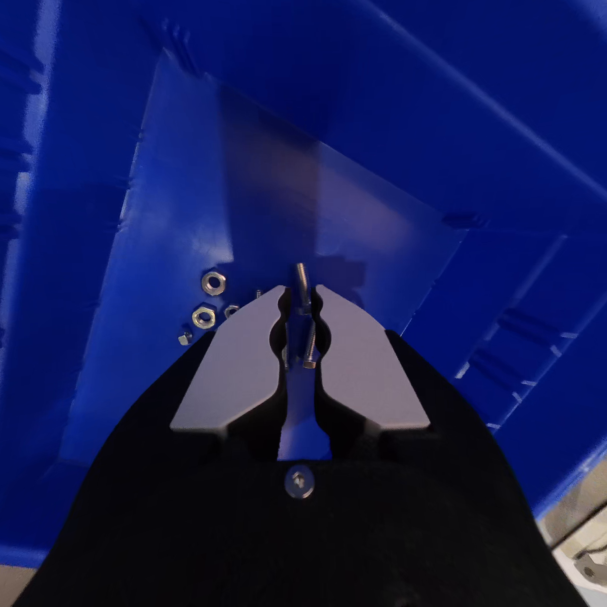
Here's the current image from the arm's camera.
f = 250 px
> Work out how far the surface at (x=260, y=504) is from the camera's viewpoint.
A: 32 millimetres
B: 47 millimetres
B: 47 millimetres
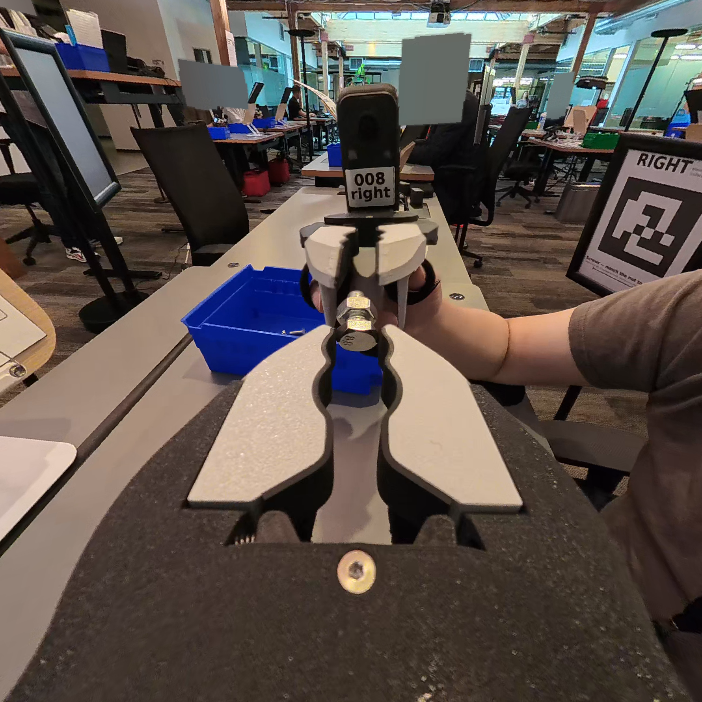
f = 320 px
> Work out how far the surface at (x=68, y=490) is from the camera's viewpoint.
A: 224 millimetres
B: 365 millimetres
B: 365 millimetres
